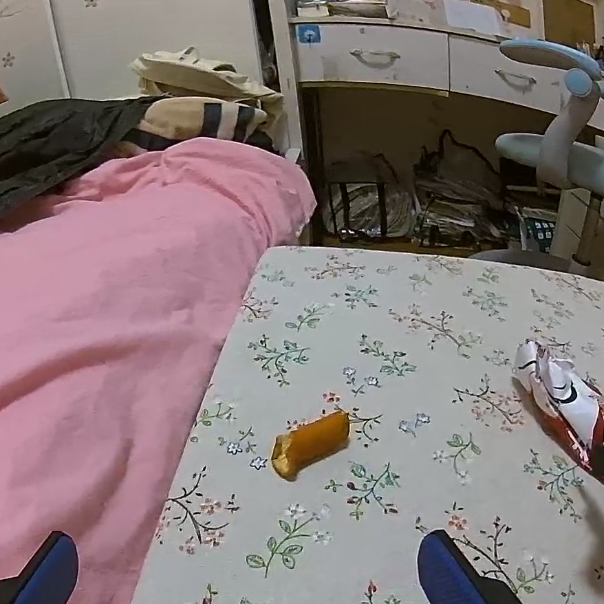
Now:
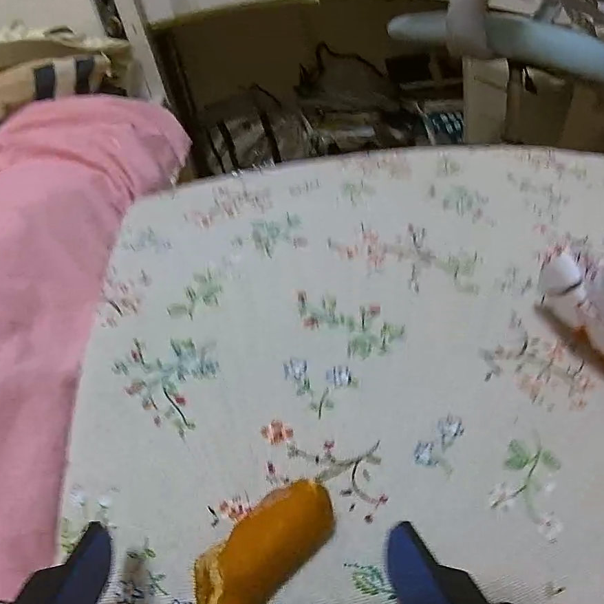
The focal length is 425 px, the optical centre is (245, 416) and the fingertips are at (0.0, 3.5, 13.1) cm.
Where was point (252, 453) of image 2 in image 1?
[316, 402]
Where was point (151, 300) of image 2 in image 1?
[275, 314]
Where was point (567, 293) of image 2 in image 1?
[525, 367]
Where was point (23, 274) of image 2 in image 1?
[193, 272]
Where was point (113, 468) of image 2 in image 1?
[239, 391]
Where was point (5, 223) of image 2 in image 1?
[177, 231]
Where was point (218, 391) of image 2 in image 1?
[305, 371]
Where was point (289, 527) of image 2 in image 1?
[327, 432]
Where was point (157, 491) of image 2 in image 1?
[262, 407]
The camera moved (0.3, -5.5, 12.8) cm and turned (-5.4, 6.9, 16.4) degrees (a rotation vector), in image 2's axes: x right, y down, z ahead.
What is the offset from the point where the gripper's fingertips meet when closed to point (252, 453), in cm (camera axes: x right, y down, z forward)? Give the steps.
In image 1: (316, 402)
Lens distortion: small
Corrected for the turn = (316, 402) rotated by (5.4, -6.9, -16.4) degrees = (253, 350)
Parallax in y = 350 - 453 = -103 px
Pixels from centre = 350 - 416 = -66 px
Depth = (focal length * move down - pixels from centre * move ahead) / parallax = (425 * (-5.5) - (-66) * 12.8) / (-103) = (-2337.5 - (-844.8)) / (-103) = -1492.7 / (-103) = 14.5 cm
Right of the camera = (x - centre x) * depth / focal length = (252 - 245) * 14.5 / 425 = 0.2 cm
Down from the camera = (y - centre y) * depth / focal length = (453 - 416) * 14.5 / 425 = 1.3 cm
From the fingertips = (right, down, depth) - fingertips = (0.2, 1.3, 14.5) - (0.0, 3.5, 13.1) = (0.2, -2.2, 1.4) cm
Between the fingers? no
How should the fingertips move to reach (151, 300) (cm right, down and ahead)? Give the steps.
In image 1: (275, 314)
Lens distortion: too large to triangulate
Estimated depth ≈ 20.5 cm
Right of the camera ≈ -4.8 cm
Down from the camera ≈ -5.8 cm
From the fingertips = (right, down, depth) - fingertips = (-4.8, -5.8, 20.5) - (0.0, 3.5, 13.1) = (-4.8, -9.3, 7.4) cm
Between the fingers? no
